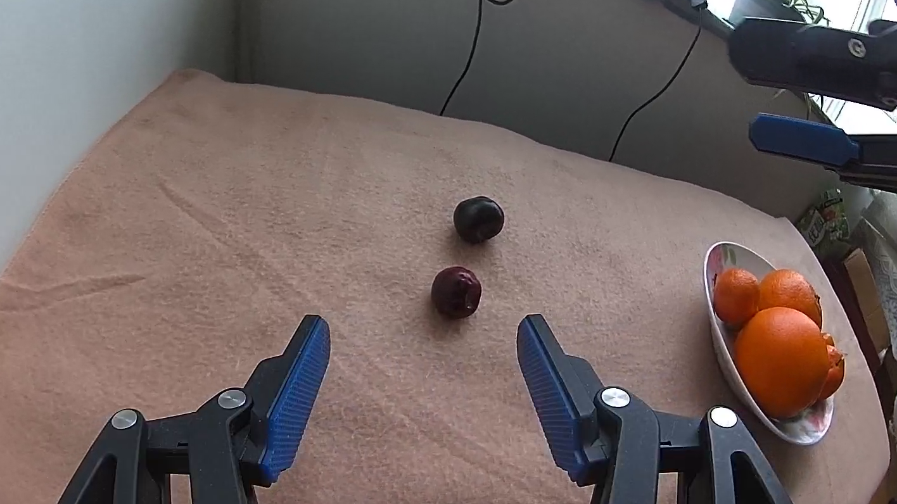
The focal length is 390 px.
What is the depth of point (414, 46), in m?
0.40
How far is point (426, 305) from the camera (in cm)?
18.6
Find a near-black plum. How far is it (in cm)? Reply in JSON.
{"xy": [479, 220], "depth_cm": 21.3}
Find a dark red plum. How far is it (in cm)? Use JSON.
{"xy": [457, 291], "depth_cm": 17.7}
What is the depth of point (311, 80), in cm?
43.0
